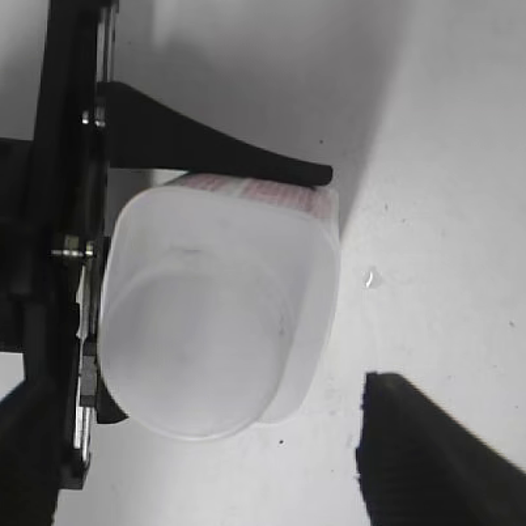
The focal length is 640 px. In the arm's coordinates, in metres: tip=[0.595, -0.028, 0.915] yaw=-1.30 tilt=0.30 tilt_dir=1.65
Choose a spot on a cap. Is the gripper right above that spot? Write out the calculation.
Cap: at (195, 343)
Going straight down, the gripper lands at: (225, 396)
Offset right in the image ≈ -0.007 m
Offset up in the image ≈ 0.010 m
Image right, in the arm's axes = (cos(yaw), sin(yaw)) = (cos(-1.30), sin(-1.30)) = (0.267, -0.964)
Image up, in the arm's axes = (-sin(yaw), cos(yaw)) = (0.964, 0.267)
Move = offset right * image right + offset up * image up = -0.007 * (0.267, -0.964) + 0.010 * (0.964, 0.267) = (0.008, 0.009) m
Target = tip + move = (0.595, -0.028) + (0.008, 0.009) = (0.603, -0.019) m
Length of the move = sqrt(0.008^2 + 0.009^2) = 0.012 m
Lined up (within 0.02 m)? 0.012 < 0.02, so yes
